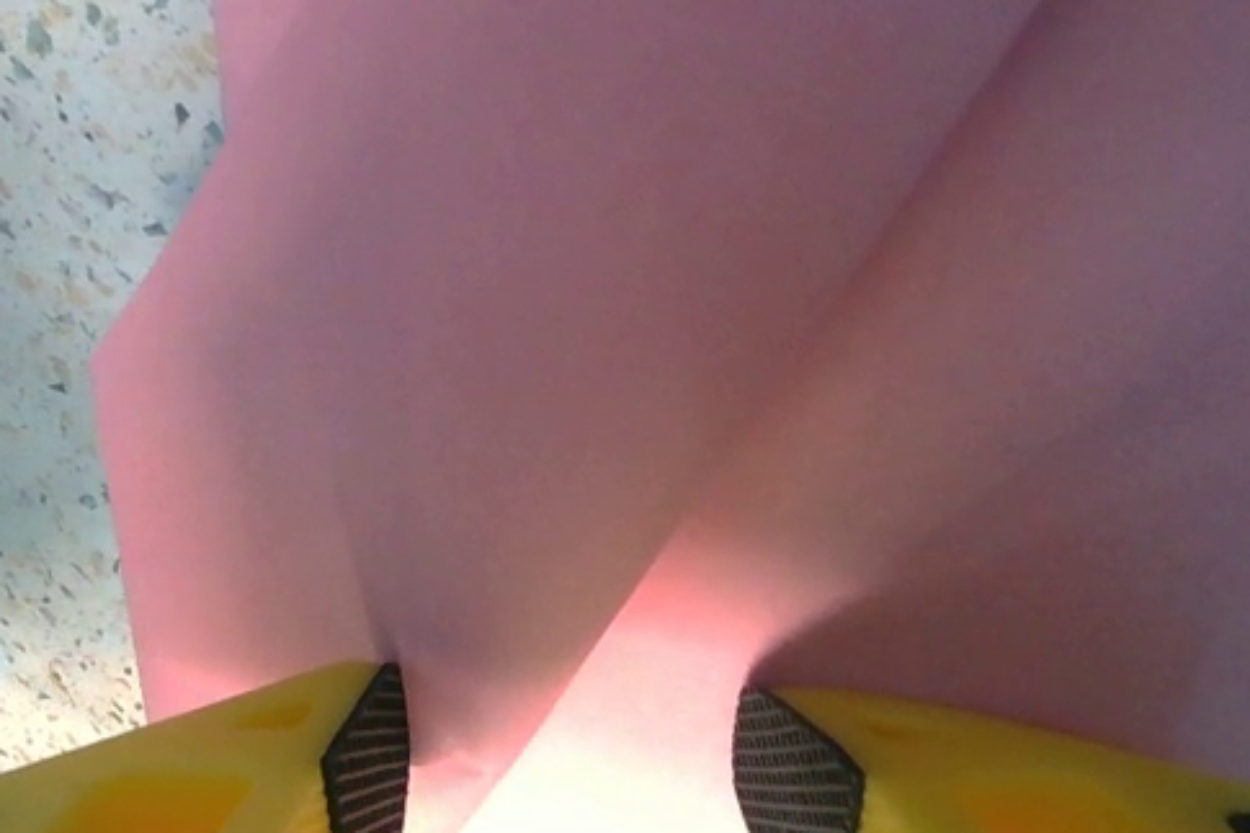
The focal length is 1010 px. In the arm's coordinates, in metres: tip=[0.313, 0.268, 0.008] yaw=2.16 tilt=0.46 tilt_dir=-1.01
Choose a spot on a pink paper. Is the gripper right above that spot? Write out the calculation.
Pink paper: at (813, 145)
Where the gripper would land: (611, 683)
Error right in the picture ≈ 0.015 m
Error up in the picture ≈ 0.054 m
Picture right, in the arm's axes = (cos(yaw), sin(yaw)) = (cos(2.16), sin(2.16)) = (-0.556, 0.831)
Picture up, in the arm's axes = (-sin(yaw), cos(yaw)) = (-0.831, -0.556)
Move = error right · picture right + error up · picture up = 0.015 · (-0.556, 0.831) + 0.054 · (-0.831, -0.556) = (-0.053, -0.018) m
Target = tip + move = (0.313, 0.268) + (-0.053, -0.018) = (0.260, 0.250) m
Distance to move = √((-0.053)² + (-0.018)²) = 0.056 m
Lined up (within 0.02 m)? 0.056 ≥ 0.02, so no
